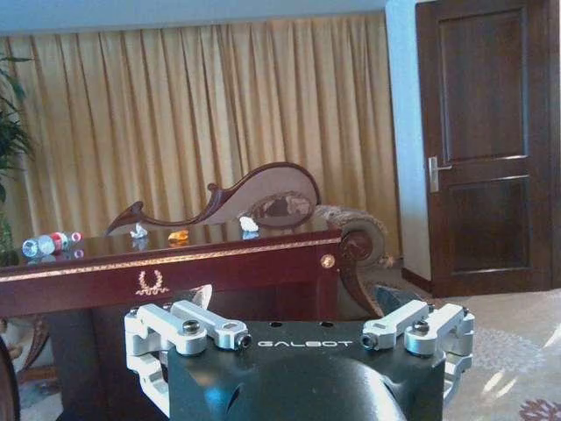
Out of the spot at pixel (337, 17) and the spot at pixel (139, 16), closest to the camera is the spot at pixel (139, 16).
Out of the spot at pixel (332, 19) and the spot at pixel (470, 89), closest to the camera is the spot at pixel (470, 89).
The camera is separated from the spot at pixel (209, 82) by 3.0 metres.
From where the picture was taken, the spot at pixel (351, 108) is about 3.2 metres away.
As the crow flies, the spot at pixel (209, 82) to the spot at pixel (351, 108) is 1.3 metres.
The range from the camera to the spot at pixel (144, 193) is 3.1 metres.
